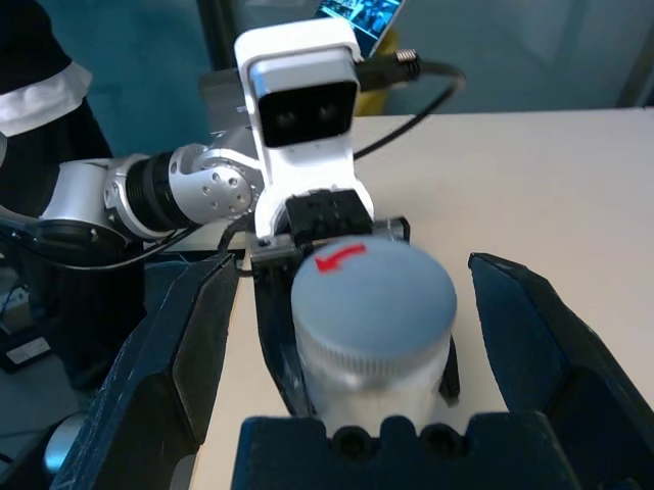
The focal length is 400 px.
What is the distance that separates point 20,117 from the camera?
2.264 feet

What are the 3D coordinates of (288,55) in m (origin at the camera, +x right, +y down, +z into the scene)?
(-0.012, -0.078, 0.169)

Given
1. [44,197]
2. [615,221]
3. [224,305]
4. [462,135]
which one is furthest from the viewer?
[462,135]

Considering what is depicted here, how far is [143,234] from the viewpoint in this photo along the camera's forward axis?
12.45 inches

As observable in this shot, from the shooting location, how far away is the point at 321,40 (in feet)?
0.56

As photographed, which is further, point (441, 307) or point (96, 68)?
point (96, 68)

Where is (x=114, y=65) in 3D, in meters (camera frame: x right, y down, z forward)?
(-0.665, -0.579, 1.328)

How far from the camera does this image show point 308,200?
21.9 centimetres

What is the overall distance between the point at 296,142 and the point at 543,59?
1.43m

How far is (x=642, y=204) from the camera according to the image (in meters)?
0.48

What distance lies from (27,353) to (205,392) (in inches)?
56.06

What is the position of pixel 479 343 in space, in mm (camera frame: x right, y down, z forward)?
(141, 89, 348)

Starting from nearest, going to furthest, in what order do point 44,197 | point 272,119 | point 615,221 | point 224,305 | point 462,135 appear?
point 224,305 → point 272,119 → point 44,197 → point 615,221 → point 462,135

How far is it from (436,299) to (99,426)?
0.09 metres

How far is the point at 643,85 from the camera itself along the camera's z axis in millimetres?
1419

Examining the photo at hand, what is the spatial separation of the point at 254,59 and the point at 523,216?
1.366 feet

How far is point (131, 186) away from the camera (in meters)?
0.29

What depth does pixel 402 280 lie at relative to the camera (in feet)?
0.41

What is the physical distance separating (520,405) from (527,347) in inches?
0.53

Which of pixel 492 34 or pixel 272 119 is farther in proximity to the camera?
pixel 492 34

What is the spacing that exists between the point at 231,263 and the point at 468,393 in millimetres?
267

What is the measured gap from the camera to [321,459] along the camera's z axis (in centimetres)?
5.6
